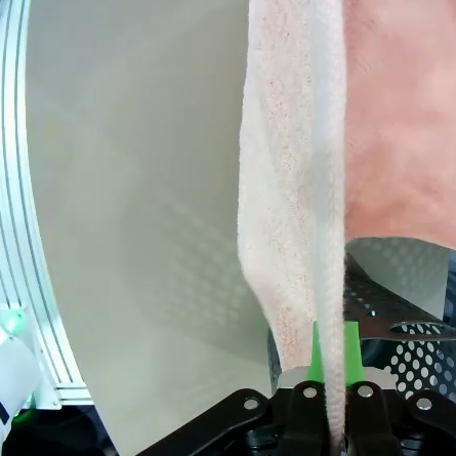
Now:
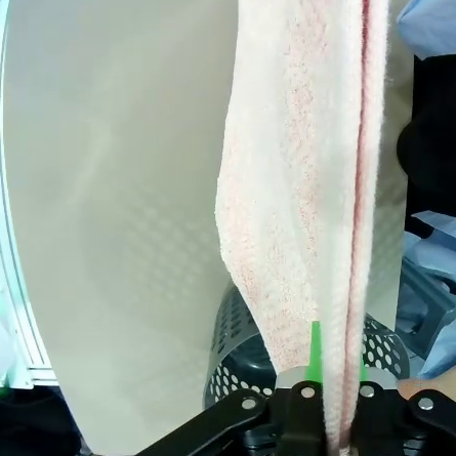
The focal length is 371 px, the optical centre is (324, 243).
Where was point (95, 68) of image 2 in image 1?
[131, 68]
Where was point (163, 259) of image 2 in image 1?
[211, 271]
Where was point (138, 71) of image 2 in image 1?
[180, 72]
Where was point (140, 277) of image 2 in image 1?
[186, 290]
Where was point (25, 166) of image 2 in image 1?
[54, 176]
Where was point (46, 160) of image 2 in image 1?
[78, 169]
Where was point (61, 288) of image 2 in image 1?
[99, 305]
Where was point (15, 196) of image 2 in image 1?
[44, 208]
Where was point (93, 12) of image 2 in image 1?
[126, 10]
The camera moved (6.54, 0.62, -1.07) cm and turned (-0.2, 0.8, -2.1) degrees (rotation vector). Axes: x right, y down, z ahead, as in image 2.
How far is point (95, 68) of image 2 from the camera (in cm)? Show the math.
In image 1: (131, 68)
Lens distortion: too large to triangulate
Depth ~ 37.5 cm
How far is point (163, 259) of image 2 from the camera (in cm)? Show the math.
In image 1: (211, 271)
Lens distortion: too large to triangulate
Depth ~ 47.7 cm
